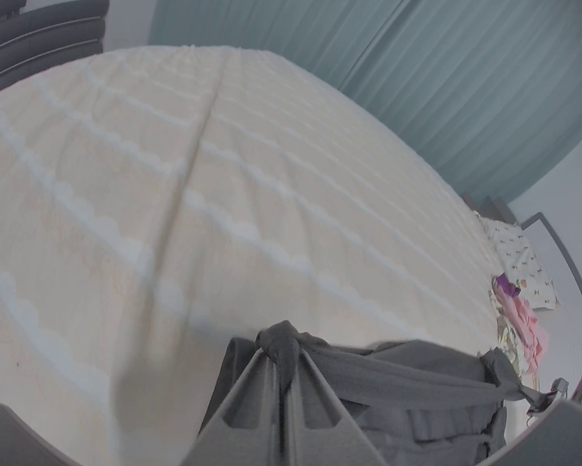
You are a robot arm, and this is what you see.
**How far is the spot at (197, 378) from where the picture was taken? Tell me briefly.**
The estimated depth of the spot at (197, 378) from the camera is 91 millimetres.

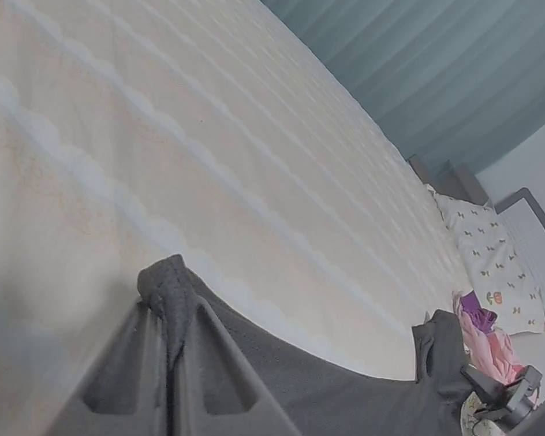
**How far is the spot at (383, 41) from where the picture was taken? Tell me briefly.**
The estimated depth of the spot at (383, 41) from the camera is 1267 millimetres.

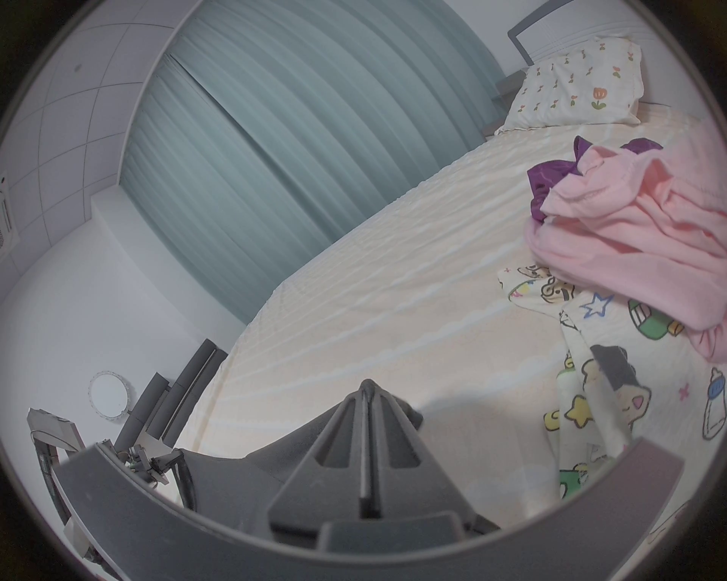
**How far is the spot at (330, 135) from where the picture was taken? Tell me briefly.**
The estimated depth of the spot at (330, 135) from the camera is 1023 millimetres.

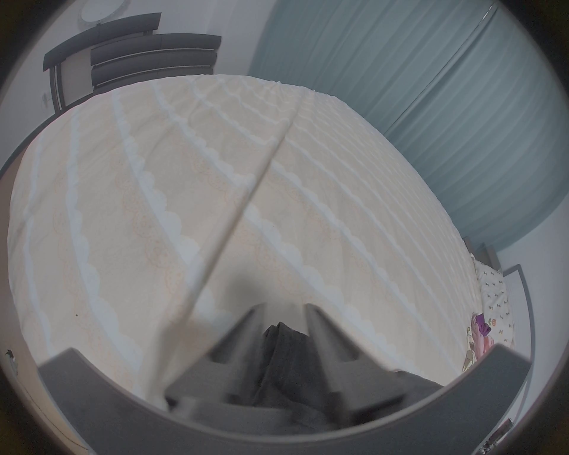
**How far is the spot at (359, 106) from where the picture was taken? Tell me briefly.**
The estimated depth of the spot at (359, 106) from the camera is 1003 millimetres.

